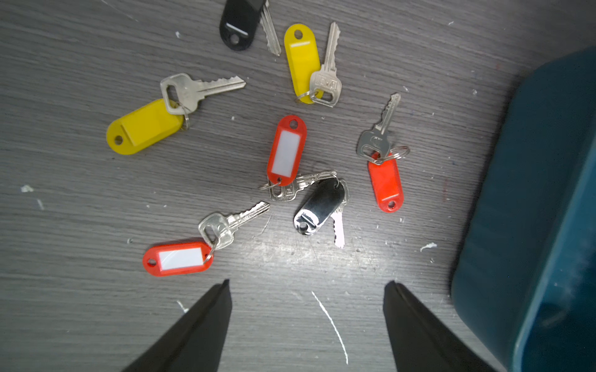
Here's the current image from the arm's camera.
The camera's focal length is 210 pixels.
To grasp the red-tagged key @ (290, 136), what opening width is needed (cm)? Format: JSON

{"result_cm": 2.1}

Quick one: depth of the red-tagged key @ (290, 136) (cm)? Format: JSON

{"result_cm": 14.9}

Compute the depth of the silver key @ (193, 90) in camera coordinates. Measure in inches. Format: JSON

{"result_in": 5.5}

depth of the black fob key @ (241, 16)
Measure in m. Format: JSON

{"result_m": 0.135}

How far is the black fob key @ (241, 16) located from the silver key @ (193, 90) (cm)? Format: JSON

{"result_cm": 5.5}

